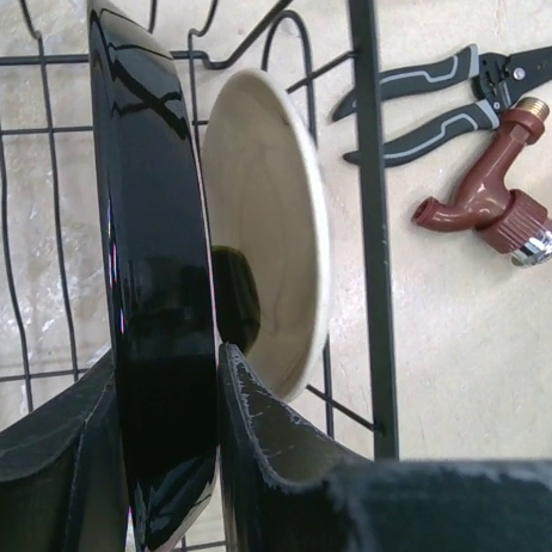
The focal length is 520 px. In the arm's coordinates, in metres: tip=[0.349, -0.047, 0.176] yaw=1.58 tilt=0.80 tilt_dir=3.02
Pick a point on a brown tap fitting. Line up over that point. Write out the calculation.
Brown tap fitting: pixel (495, 210)
Where the gripper would land: (179, 352)
Offset right in the image ≈ 0.209 m
Offset up in the image ≈ 0.052 m
Image right, in the arm's axes = (cos(yaw), sin(yaw)) = (cos(1.58), sin(1.58)) = (-0.009, 1.000)
Image up, in the arm's axes = (-sin(yaw), cos(yaw)) = (-1.000, -0.009)
Move = offset right × image right + offset up × image up = 0.209 × (-0.009, 1.000) + 0.052 × (-1.000, -0.009) = (-0.054, 0.209) m
Target = tip + move = (0.349, -0.047) + (-0.054, 0.209) = (0.295, 0.162) m
Length of the move = √((-0.054)² + 0.209²) = 0.216 m
Lined up to begin with (within 0.02 m)? 0.216 ≥ 0.02, so no
